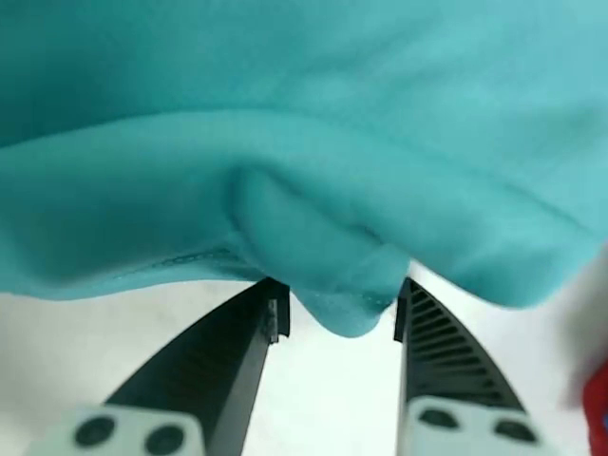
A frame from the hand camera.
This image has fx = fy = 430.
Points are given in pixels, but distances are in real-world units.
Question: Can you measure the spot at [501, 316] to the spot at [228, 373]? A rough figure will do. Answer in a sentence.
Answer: As the crow flies, the spot at [501, 316] to the spot at [228, 373] is 8 cm.

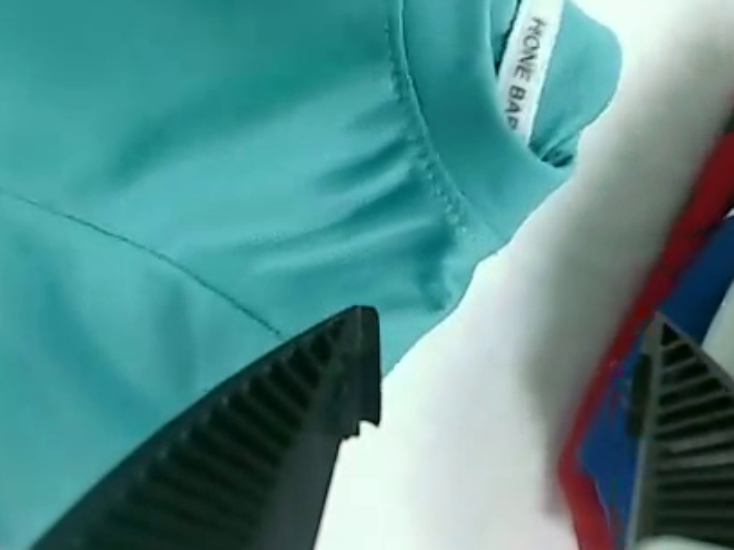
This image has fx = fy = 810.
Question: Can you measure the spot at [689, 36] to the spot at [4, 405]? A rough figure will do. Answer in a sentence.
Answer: As the crow flies, the spot at [689, 36] to the spot at [4, 405] is 19 cm.

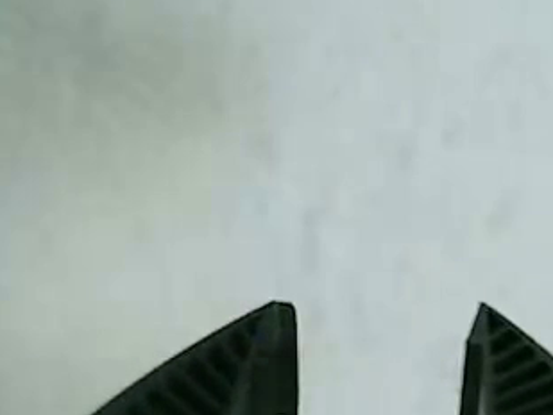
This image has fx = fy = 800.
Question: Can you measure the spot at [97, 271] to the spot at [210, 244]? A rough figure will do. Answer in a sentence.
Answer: As the crow flies, the spot at [97, 271] to the spot at [210, 244] is 3 cm.

